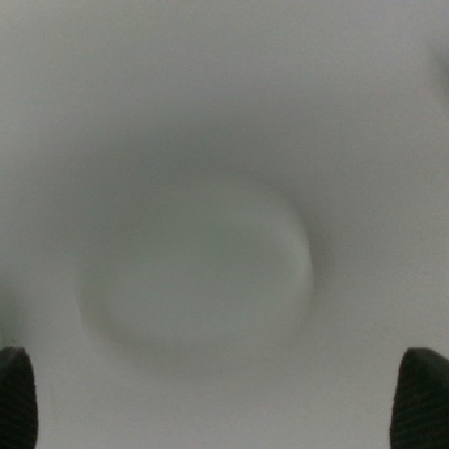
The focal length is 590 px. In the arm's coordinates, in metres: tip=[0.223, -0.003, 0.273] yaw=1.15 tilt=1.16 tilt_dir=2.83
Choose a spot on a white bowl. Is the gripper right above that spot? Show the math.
White bowl: at (195, 267)
Spot straight below the gripper: below the image
Gap right in the image ≈ -0.055 m
Gap up in the image ≈ 0.275 m
Image right, in the arm's axes = (cos(yaw), sin(yaw)) = (cos(1.15), sin(1.15)) = (0.408, 0.913)
Image up, in the arm's axes = (-sin(yaw), cos(yaw)) = (-0.913, 0.408)
Move = gap right * image right + gap up * image up = -0.055 * (0.408, 0.913) + 0.275 * (-0.913, 0.408) = (-0.274, 0.062) m
Goal = tip + move = (0.223, -0.003) + (-0.274, 0.062) = (-0.051, 0.059) m
Length of the move = sqrt((-0.274)^2 + 0.062^2) = 0.281 m
Lined up (within 0.02 m)? 0.281 >= 0.02, so no
